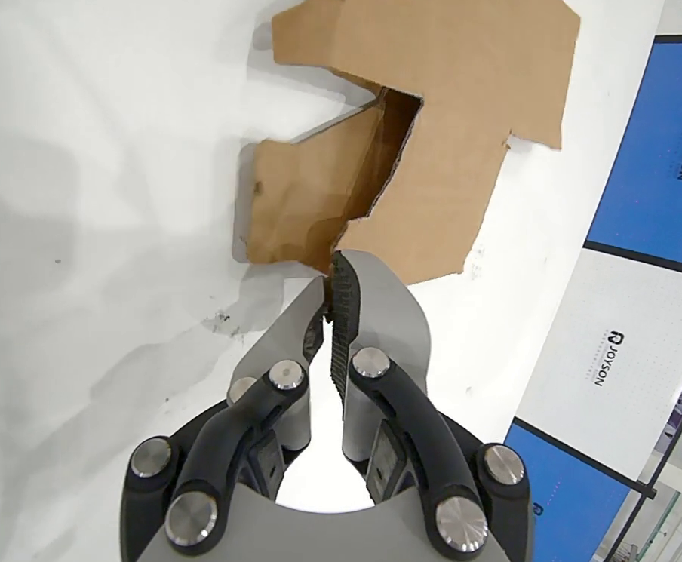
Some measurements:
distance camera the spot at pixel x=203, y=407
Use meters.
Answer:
0.142 meters
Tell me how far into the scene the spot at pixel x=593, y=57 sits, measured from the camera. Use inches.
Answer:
13.2 inches
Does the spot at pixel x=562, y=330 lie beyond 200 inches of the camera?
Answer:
Nope
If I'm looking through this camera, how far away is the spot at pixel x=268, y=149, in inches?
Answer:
4.6 inches
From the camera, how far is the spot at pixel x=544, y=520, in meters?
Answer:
2.604 meters
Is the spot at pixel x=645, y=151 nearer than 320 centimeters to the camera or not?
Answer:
Yep
